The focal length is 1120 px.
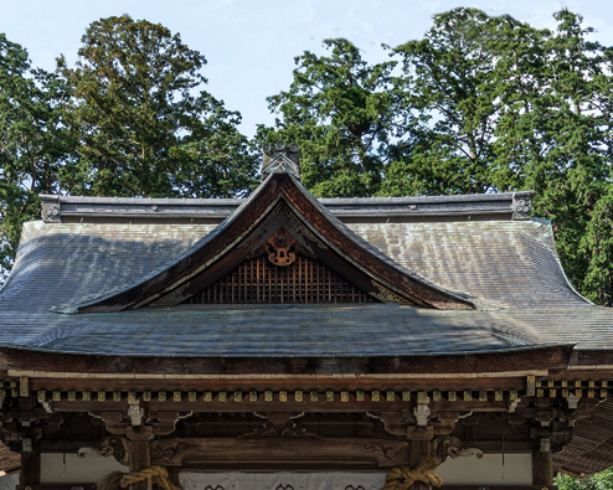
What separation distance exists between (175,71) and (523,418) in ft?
117

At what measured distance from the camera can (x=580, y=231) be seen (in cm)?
3634

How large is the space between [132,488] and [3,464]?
6.58 m

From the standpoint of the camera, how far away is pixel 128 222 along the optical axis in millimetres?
19012

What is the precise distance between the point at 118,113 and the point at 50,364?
3494 cm

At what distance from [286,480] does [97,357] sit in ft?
9.98

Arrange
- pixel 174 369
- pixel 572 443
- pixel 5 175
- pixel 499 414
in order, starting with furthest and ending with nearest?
pixel 5 175, pixel 572 443, pixel 499 414, pixel 174 369

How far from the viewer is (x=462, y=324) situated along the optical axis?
12747 mm

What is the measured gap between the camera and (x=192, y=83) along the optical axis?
46.9 meters

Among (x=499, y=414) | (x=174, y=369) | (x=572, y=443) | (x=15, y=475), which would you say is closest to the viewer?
(x=174, y=369)

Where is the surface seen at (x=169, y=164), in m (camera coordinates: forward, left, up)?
(44.11, 5.37, 3.14)

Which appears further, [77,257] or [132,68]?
[132,68]

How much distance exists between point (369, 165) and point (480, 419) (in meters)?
31.3

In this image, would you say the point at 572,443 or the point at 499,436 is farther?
the point at 572,443

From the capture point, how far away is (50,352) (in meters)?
10.3

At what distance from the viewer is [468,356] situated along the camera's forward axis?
10.4 metres

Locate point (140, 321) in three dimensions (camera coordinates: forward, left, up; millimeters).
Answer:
(12959, 1924, -893)

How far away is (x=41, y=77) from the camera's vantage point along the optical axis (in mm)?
45874

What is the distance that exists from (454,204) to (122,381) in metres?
9.91

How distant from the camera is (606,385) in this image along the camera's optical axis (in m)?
12.1

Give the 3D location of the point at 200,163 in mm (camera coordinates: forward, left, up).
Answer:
(44043, 4146, 3176)

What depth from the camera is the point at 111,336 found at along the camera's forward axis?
466 inches

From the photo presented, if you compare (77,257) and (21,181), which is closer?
(77,257)
